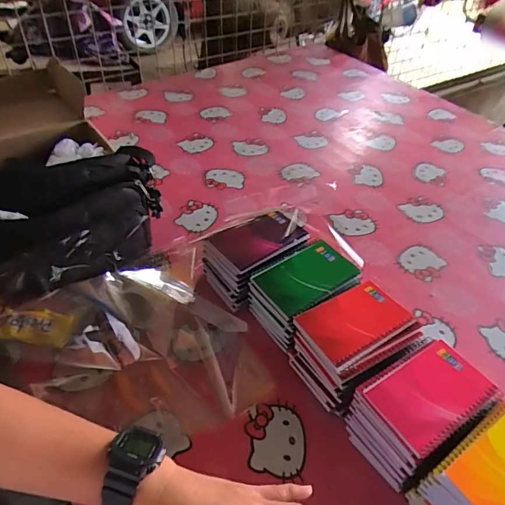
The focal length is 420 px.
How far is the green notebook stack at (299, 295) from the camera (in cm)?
60.0
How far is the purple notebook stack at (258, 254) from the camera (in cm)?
64.6
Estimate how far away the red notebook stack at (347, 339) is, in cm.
54.6
